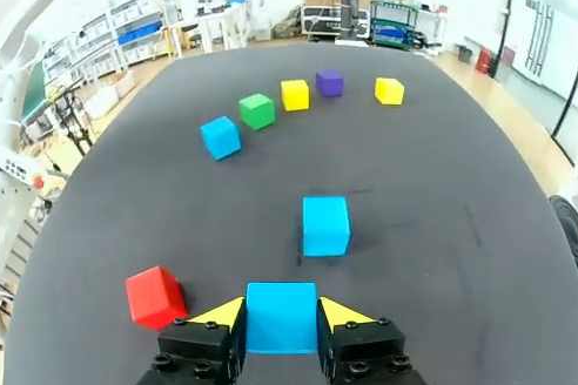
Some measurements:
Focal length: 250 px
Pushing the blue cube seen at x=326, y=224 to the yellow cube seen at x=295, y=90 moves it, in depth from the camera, farther
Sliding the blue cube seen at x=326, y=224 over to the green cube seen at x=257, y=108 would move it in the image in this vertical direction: up.
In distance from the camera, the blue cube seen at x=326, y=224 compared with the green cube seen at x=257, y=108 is closer.
